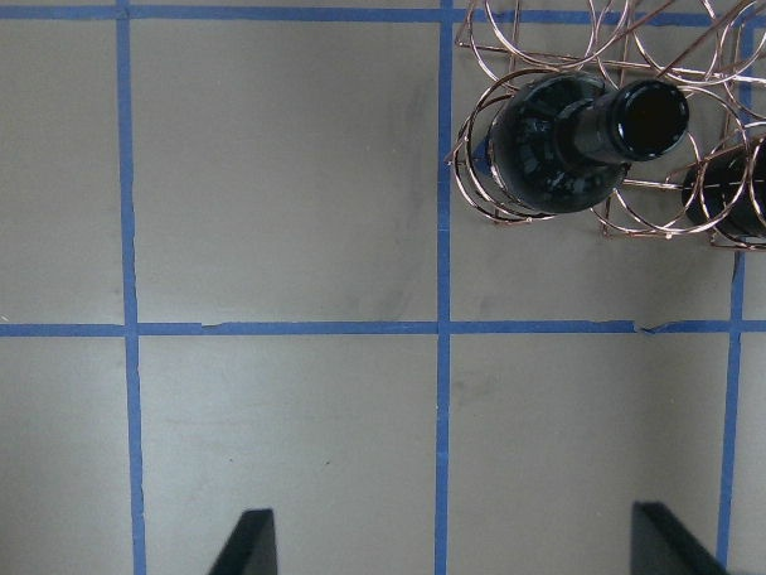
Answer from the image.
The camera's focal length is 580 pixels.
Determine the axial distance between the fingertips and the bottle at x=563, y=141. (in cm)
11.5cm
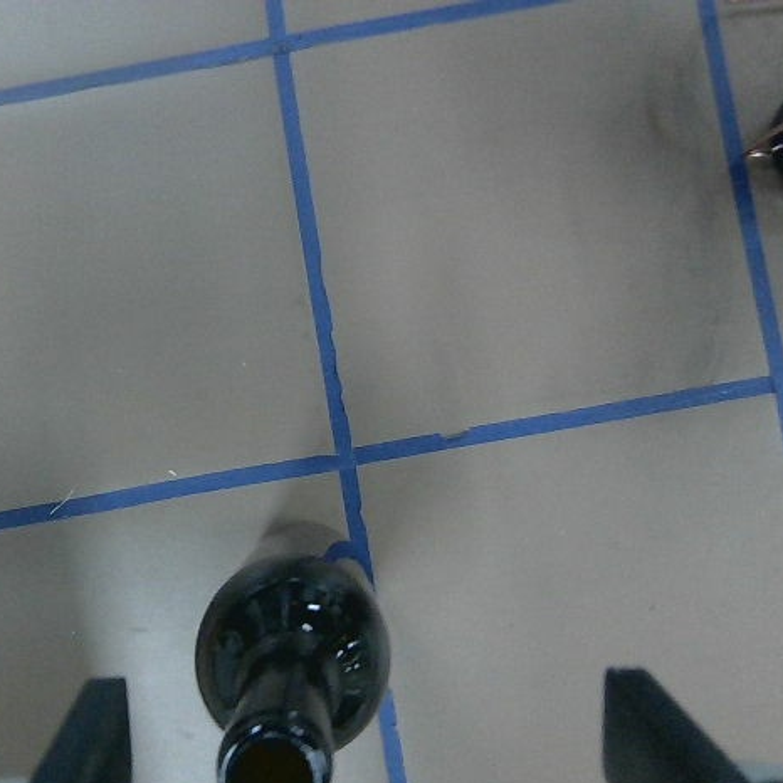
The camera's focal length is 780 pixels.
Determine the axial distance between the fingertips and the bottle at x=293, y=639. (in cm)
9.8cm
